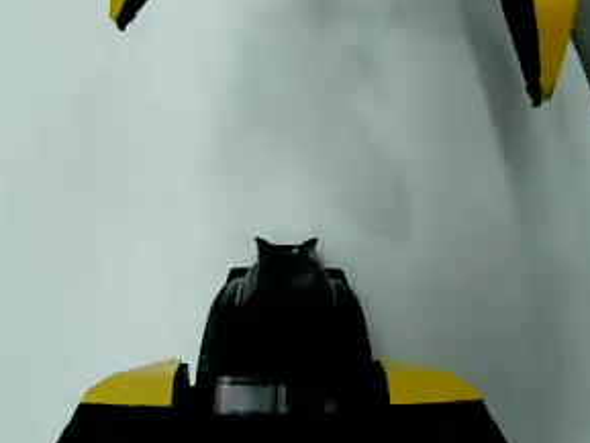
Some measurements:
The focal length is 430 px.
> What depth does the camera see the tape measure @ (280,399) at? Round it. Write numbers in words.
four inches
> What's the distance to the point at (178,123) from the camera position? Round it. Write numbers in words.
eight inches
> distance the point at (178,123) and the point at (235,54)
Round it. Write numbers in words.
two inches
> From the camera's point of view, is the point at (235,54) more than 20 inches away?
no
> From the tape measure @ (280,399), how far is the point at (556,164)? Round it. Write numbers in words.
seven inches
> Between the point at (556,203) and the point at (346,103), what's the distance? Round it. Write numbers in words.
five inches
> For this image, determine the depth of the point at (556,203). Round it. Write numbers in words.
seven inches
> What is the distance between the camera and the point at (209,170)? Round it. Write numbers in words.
eight inches
